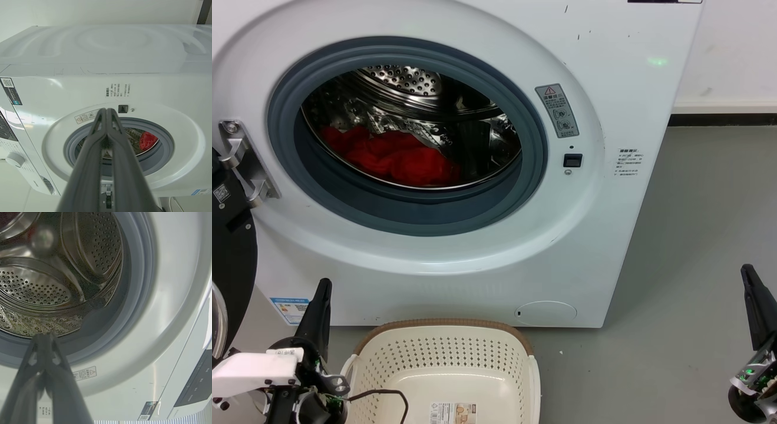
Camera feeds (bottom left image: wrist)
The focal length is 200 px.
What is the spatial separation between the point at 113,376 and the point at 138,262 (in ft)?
0.71

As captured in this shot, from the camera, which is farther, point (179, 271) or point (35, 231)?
point (35, 231)

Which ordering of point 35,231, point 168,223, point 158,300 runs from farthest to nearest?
point 35,231 > point 158,300 > point 168,223

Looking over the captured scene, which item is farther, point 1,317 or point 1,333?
point 1,317

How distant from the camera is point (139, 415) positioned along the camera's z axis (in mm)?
463

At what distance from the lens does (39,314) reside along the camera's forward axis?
714mm

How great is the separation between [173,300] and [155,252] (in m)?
0.08

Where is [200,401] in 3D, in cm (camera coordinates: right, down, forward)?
(19.8, 18.0, 49.4)

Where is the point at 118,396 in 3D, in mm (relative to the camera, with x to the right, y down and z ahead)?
(23, 154, 417)

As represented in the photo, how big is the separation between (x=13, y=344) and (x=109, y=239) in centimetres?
42.6

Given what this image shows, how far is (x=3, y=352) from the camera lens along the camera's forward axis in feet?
1.14

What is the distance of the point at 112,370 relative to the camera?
1.319ft

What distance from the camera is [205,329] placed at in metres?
0.37

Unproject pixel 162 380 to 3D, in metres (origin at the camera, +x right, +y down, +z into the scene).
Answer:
(0.103, 0.117, 0.416)

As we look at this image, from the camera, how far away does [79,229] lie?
2.012ft

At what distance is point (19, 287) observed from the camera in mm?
668

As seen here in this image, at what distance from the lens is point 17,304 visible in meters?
0.68

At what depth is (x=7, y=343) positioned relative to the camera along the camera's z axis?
37.2cm

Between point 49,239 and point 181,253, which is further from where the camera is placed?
point 49,239

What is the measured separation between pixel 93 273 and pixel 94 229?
133mm

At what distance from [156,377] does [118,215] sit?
28.6cm

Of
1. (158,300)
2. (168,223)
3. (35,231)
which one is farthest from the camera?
(35,231)

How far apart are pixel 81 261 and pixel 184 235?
0.41 m
